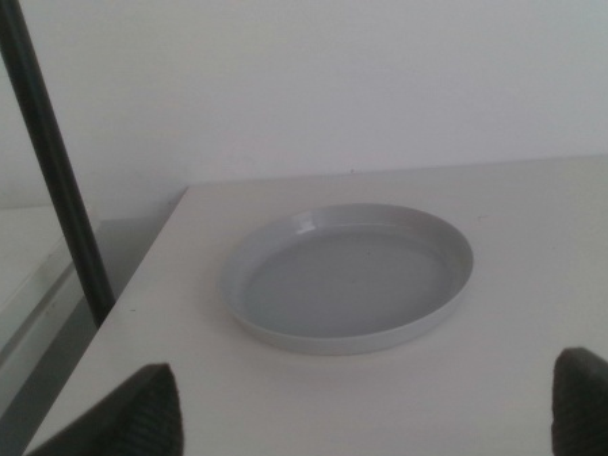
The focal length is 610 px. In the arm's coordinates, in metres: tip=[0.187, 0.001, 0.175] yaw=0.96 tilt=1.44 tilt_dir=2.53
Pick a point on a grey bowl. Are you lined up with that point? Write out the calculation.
Grey bowl: at (348, 276)
Spot straight below the gripper: below the image
Offset right in the image ≈ -0.011 m
Offset up in the image ≈ 0.314 m
Image right, in the arm's axes = (cos(yaw), sin(yaw)) = (cos(0.96), sin(0.96)) = (0.574, 0.819)
Image up, in the arm's axes = (-sin(yaw), cos(yaw)) = (-0.819, 0.574)
Move = offset right × image right + offset up × image up = -0.011 × (0.574, 0.819) + 0.314 × (-0.819, 0.574) = (-0.263, 0.171) m
New position = tip + move = (0.187, 0.001) + (-0.263, 0.171) = (-0.076, 0.172) m
Distance to move = √((-0.263)² + 0.171²) = 0.314 m
Lined up (within 0.02 m)? 0.314 ≥ 0.02, so no
